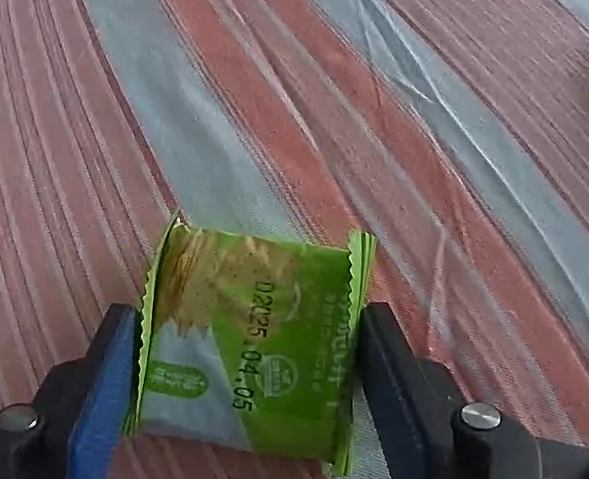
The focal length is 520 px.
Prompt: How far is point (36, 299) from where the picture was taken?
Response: 128 millimeters

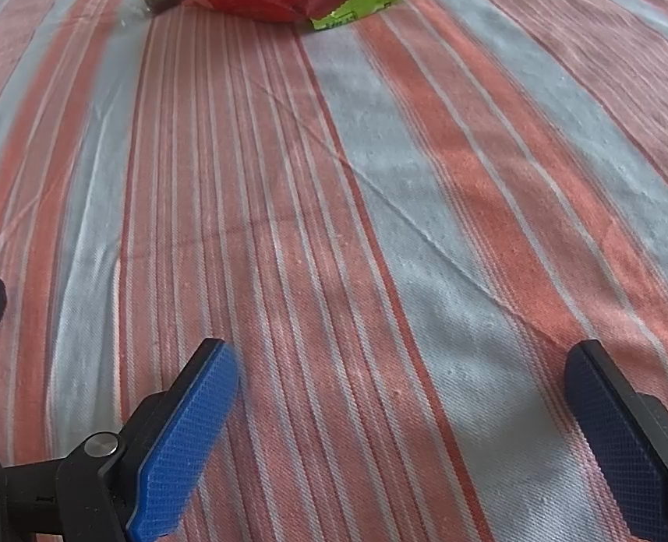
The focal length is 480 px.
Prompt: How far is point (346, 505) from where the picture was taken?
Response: 105 millimeters

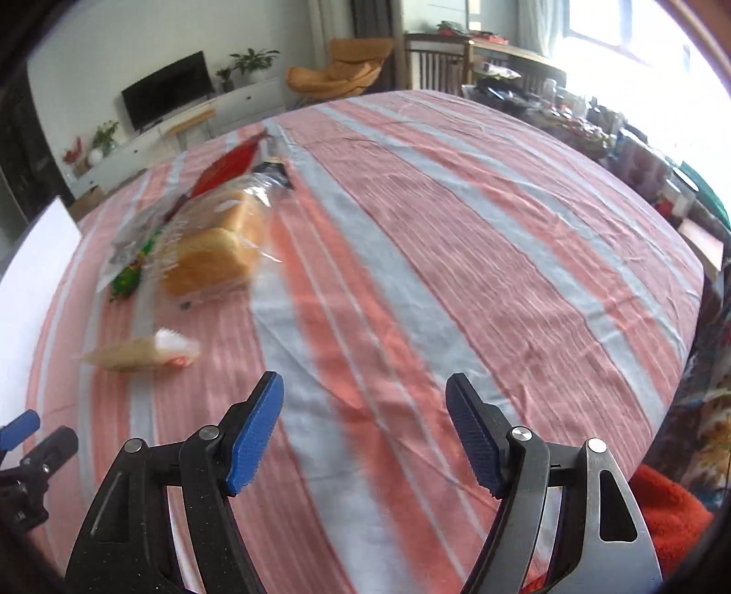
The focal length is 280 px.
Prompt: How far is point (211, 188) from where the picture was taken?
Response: 203 millimeters

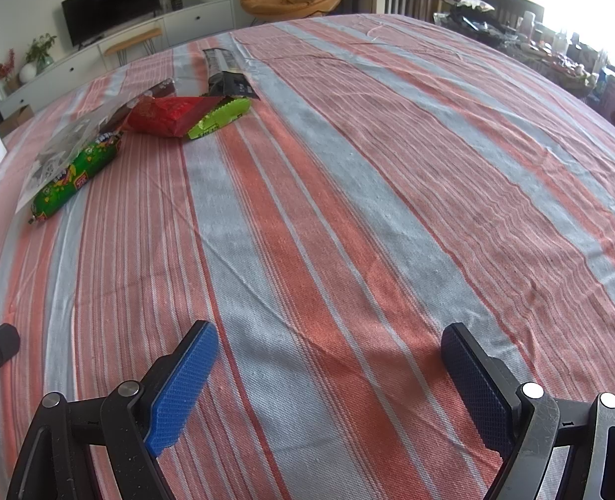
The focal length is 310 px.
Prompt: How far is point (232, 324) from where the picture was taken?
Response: 124 millimeters

